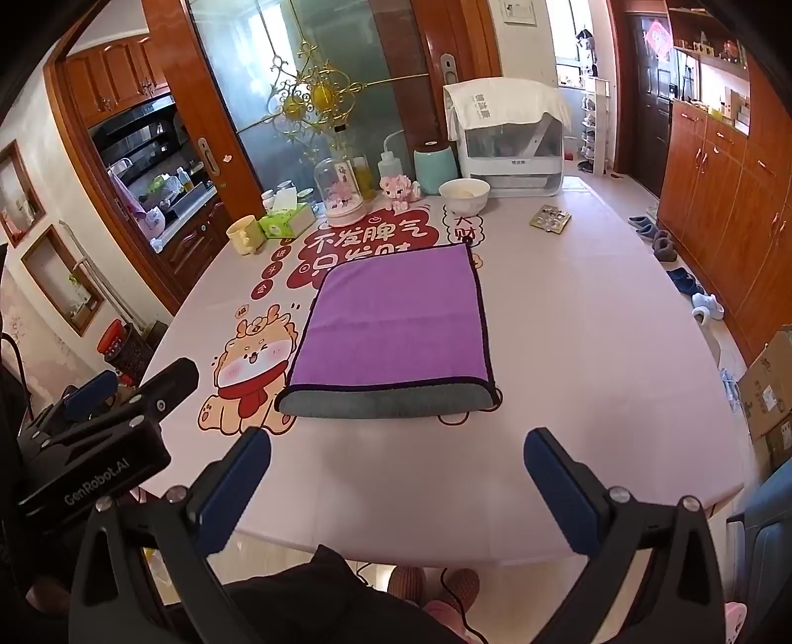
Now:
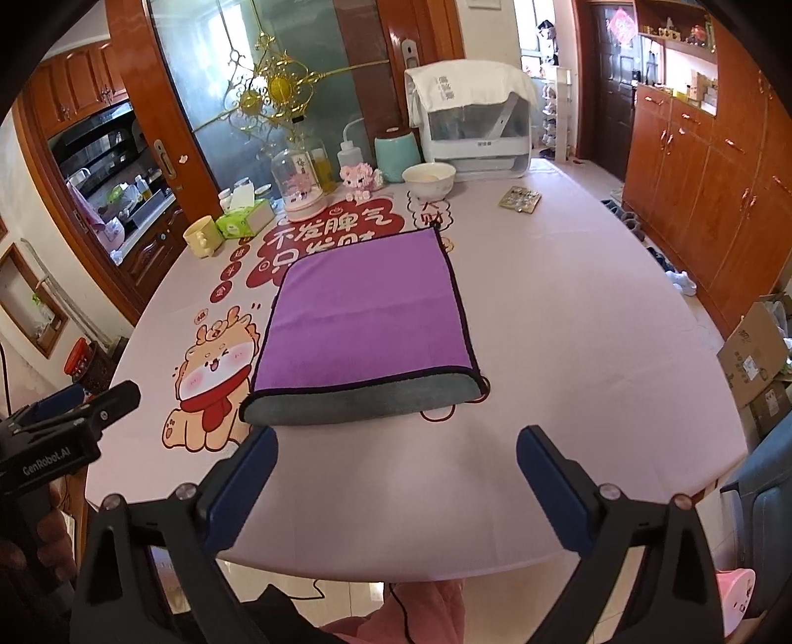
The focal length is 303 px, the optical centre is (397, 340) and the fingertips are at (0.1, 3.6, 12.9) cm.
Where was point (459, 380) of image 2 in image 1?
[474, 391]
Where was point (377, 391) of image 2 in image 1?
[401, 394]
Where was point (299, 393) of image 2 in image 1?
[331, 390]
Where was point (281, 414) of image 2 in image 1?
[312, 408]
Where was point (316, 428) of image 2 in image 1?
[343, 422]
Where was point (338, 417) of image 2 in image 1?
[364, 414]
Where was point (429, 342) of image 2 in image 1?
[451, 353]
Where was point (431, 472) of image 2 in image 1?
[443, 470]
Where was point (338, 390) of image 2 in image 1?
[366, 390]
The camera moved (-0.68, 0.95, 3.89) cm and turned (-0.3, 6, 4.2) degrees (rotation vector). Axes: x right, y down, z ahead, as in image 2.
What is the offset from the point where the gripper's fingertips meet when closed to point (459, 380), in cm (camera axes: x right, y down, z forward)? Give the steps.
In image 1: (474, 391)
Lens distortion: too large to triangulate
Estimated depth ≈ 32.0 cm
Right of the camera ≈ 6.7 cm
Down from the camera ≈ 4.3 cm
Offset = (right, down, depth) - fingertips = (6.7, 4.3, 32.0) - (0.1, 3.6, 12.9) = (6.6, 0.7, 19.1) cm
Between the fingers? no
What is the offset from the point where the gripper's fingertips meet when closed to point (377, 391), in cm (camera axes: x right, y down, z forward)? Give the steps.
In image 1: (401, 394)
Lens distortion: small
Corrected for the turn = (401, 394) rotated by (0.3, -6, -4.2) degrees = (373, 393)
Disparity in x = 373 - 377 = -4 px, too small to triangulate
Estimated depth ≈ 33.7 cm
Right of the camera = (x - centre x) * depth / focal length = (377 - 397) * 33.7 / 303 = -2.2 cm
Down from the camera = (y - centre y) * depth / focal length = (391 - 340) * 33.7 / 303 = 5.7 cm
Offset = (right, down, depth) - fingertips = (-2.2, 5.7, 33.7) - (0.1, 3.6, 12.9) = (-2.3, 2.1, 20.8) cm
Between the fingers? no
